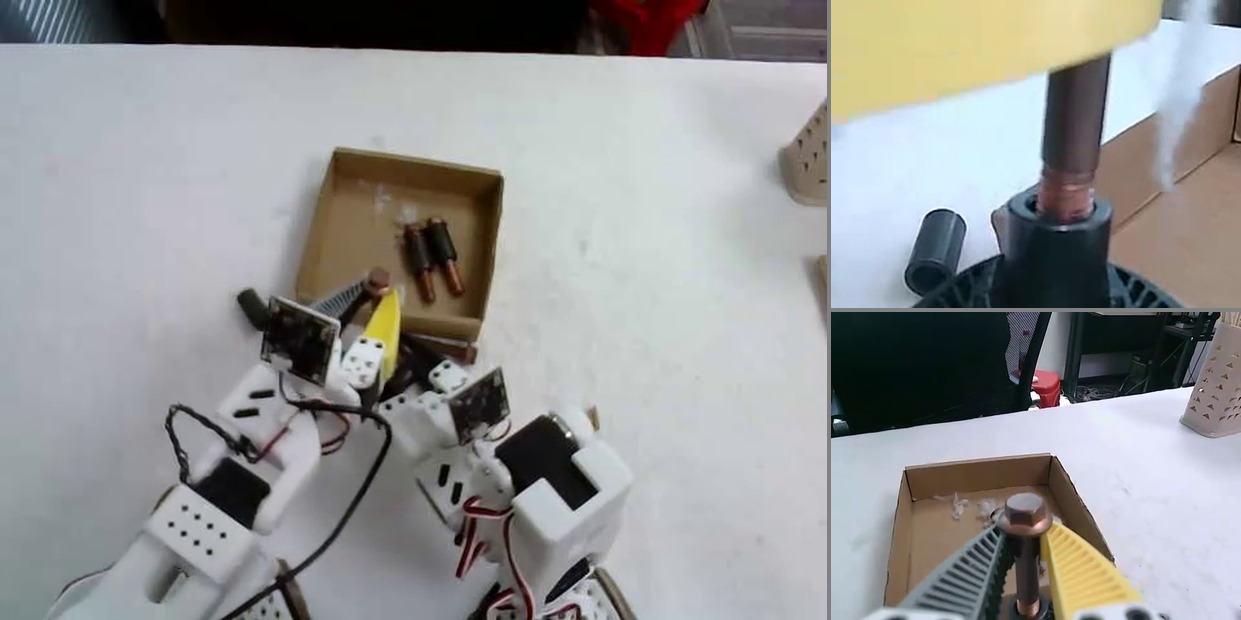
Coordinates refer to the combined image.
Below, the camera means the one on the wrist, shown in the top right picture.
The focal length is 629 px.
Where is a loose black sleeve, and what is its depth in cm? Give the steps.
Pixel: (935, 252)
Opposite edges: (913, 245), (958, 261)
Size in the image = sqrt((958 - 913)^2 + (261 - 245)^2) = 48 px
Real size: about 1.7 cm
Depth = focal length * real size / size in the image = 629 * 1.7 / 48 = 22.3 cm
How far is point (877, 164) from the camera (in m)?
0.327
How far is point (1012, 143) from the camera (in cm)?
34.0
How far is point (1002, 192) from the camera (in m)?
0.295
